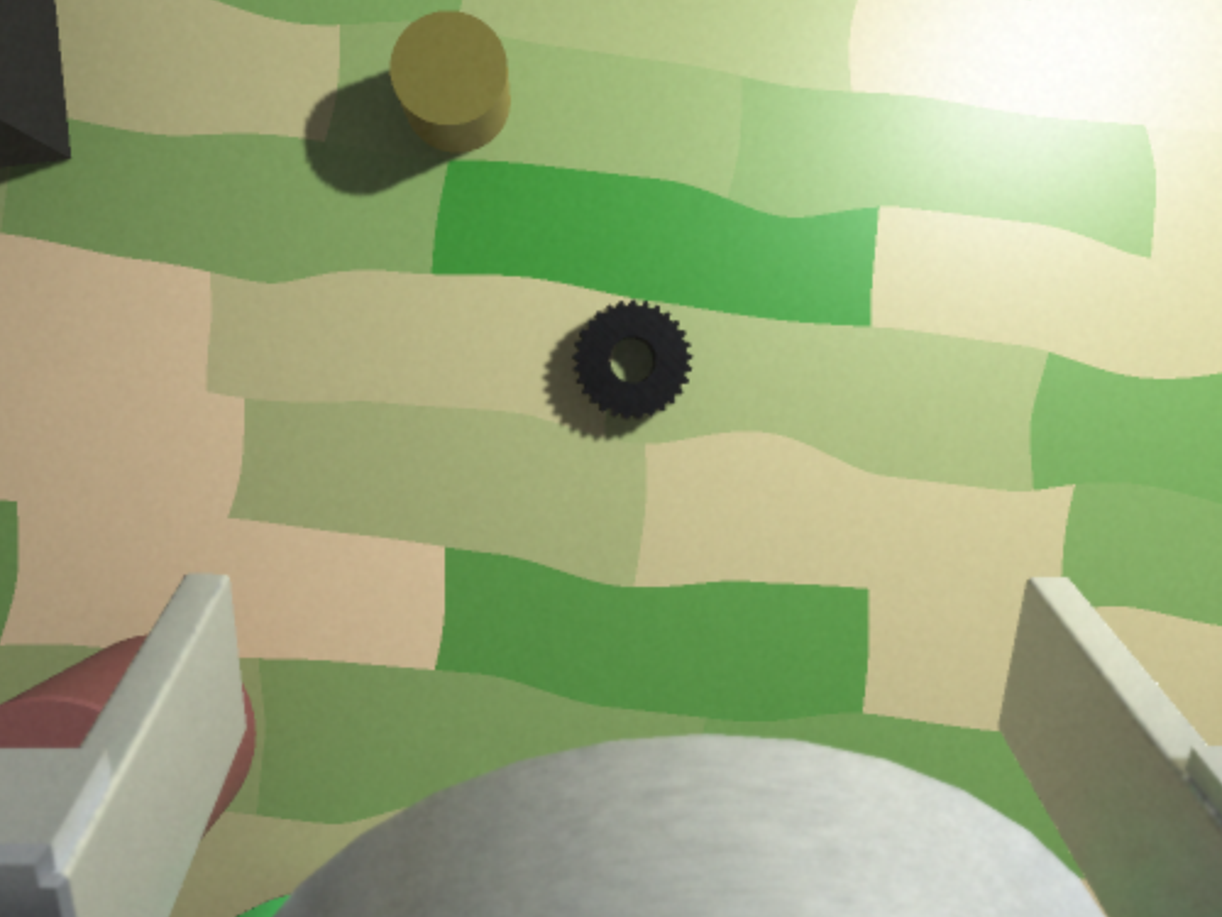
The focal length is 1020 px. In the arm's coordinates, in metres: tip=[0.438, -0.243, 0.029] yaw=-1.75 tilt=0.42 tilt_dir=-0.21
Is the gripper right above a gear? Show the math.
Gear: pixel (648, 333)
Spot straight below the gripper: (588, 545)
Offset right in the image ≈ 0.013 m
Offset up in the image ≈ 0.048 m
Image right, in the arm's axes = (cos(yaw), sin(yaw)) = (cos(-1.75), sin(-1.75)) = (-0.178, -0.984)
Image up, in the arm's axes = (-sin(yaw), cos(yaw)) = (0.984, -0.178)
Move = offset right × image right + offset up × image up = 0.013 × (-0.178, -0.984) + 0.048 × (0.984, -0.178) = (0.045, -0.021) m
New position = tip + move = (0.438, -0.243) + (0.045, -0.021) = (0.483, -0.264) m
Distance to move = √(0.045² + (-0.021)²) = 0.050 m
Lined up (within 0.02 m)? 0.050 ≥ 0.02, so no
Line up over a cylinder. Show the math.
Cylinder: pixel (453, 79)
Spot straight below the gripper: (588, 545)
Offset right in the image ≈ -0.030 m
Offset up in the image ≈ 0.100 m
Image right, in the arm's axes = (cos(yaw), sin(yaw)) = (cos(-1.75), sin(-1.75)) = (-0.178, -0.984)
Image up, in the arm's axes = (-sin(yaw), cos(yaw)) = (0.984, -0.178)
Move = offset right × image right + offset up × image up = -0.030 × (-0.178, -0.984) + 0.100 × (0.984, -0.178) = (0.104, 0.012) m
New position = tip + move = (0.438, -0.243) + (0.104, 0.012) = (0.542, -0.231) m
Distance to move = √(0.104² + 0.012²) = 0.105 m
Already lined up (within 0.02 m)? 0.105 ≥ 0.02, so no
